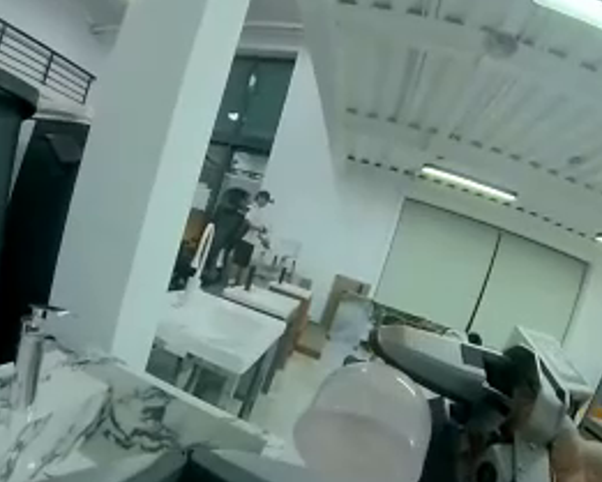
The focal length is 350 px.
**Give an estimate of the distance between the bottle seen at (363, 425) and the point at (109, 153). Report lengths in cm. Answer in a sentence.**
In the real scene, the bottle seen at (363, 425) and the point at (109, 153) are separated by 81.0 cm, point to point.

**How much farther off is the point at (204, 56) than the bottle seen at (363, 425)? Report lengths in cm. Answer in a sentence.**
How much farther the point at (204, 56) is than the bottle seen at (363, 425) from the camera: 60.9 cm.

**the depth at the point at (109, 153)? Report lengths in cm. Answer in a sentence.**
From the lens, the point at (109, 153) is about 74.9 cm away.

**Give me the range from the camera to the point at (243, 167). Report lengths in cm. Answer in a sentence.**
The distance from the camera to the point at (243, 167) comes out to 618.7 cm.

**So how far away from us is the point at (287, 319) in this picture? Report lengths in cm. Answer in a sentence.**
The z-distance from the camera to the point at (287, 319) is 212.8 cm.

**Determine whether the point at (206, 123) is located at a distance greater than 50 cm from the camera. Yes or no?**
yes

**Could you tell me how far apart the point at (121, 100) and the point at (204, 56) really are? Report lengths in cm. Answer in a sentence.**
Between the point at (121, 100) and the point at (204, 56), the distance is 22.9 cm.

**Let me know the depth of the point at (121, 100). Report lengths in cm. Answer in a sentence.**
The point at (121, 100) appears at a camera distance of 75.6 cm.

